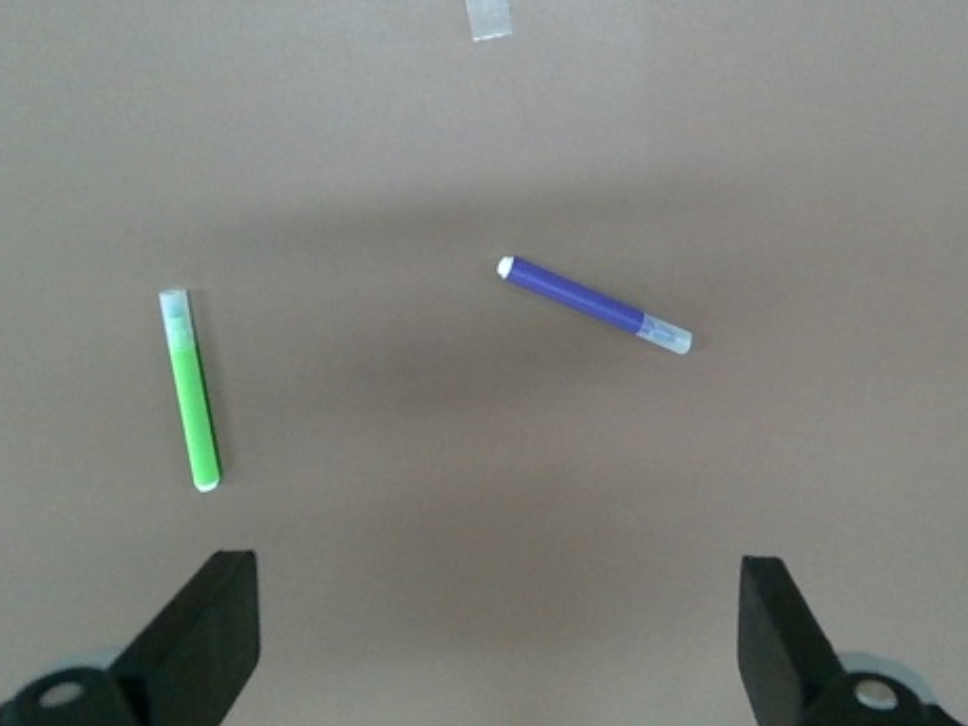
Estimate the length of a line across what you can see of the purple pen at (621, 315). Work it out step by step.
Actual size ≈ 13.6 cm
Opposite edges: (500, 263), (691, 346)
Apparent size = √((691 − 500)² + (346 − 263)²) = 208 px
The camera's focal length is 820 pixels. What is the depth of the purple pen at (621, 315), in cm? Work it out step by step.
Distance from the camera = focal length × actual size / apparent size = 820 × 13.6 / 208 = 53.6 cm
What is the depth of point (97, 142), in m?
0.473
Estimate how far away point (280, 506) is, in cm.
53.7
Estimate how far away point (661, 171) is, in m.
0.503
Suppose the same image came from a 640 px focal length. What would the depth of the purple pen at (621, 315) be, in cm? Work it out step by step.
Distance from the camera = focal length × actual size / apparent size = 640 × 13.6 / 208 = 41.8 cm
